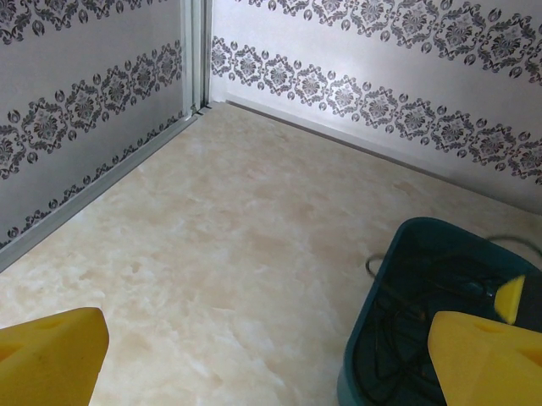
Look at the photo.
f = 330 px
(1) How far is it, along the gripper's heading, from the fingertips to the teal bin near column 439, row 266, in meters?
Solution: 0.254 m
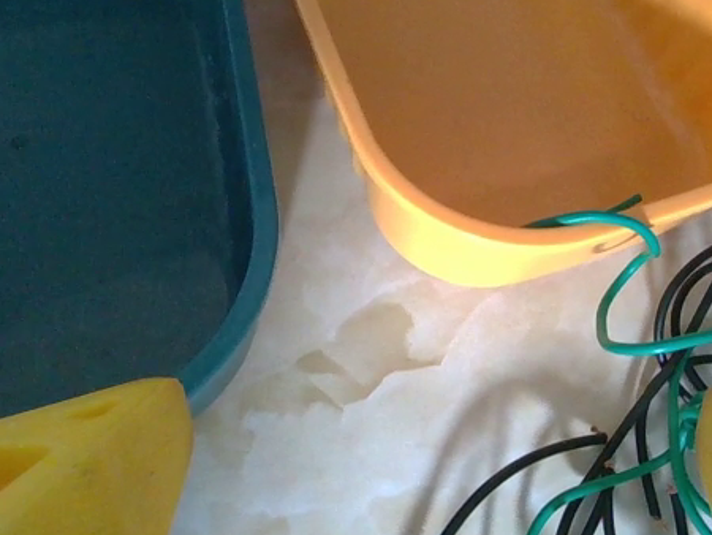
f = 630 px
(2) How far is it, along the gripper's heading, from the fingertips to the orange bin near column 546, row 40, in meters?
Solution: 0.208 m
